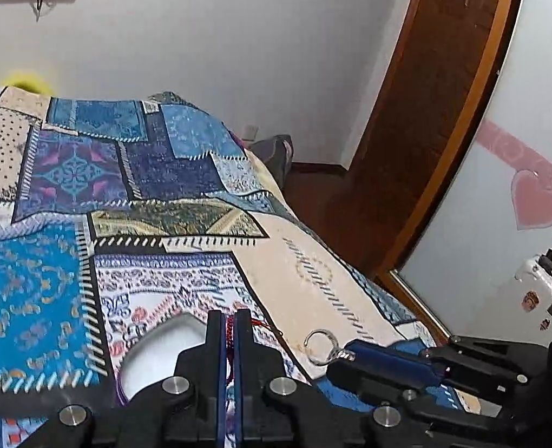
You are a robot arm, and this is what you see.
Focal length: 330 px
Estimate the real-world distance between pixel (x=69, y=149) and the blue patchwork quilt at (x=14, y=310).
42.8 centimetres.
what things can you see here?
patchwork bedspread, ring, round white object, gripper, brown door, walls
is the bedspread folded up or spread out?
spread out
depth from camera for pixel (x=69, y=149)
55.2 centimetres.
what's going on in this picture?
a black gripper is reaching over a bed covered with a patterned patchwork spread, with a pale wall and a brown door behind it.
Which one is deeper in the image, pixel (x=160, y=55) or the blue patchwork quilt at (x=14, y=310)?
Pixel (x=160, y=55).
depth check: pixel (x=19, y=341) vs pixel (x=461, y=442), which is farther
Pixel (x=19, y=341).
